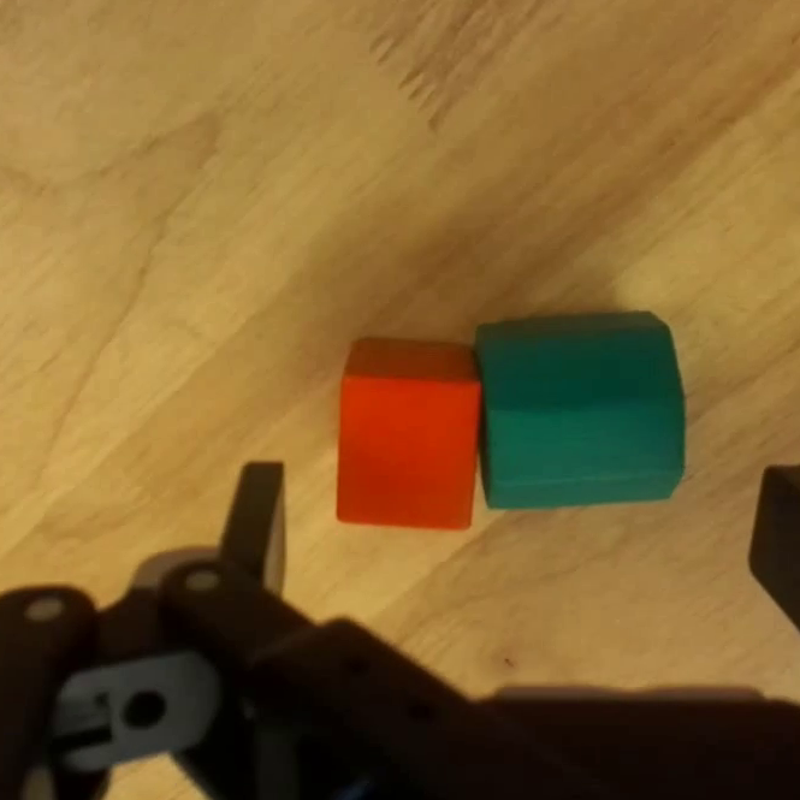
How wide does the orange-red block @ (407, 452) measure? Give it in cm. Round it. Roughly 3 cm.
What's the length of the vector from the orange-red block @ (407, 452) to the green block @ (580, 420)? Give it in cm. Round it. The distance is about 3 cm.
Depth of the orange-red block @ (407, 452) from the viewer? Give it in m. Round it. 0.18 m.
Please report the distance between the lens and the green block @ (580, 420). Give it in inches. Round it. Its depth is about 7 in.
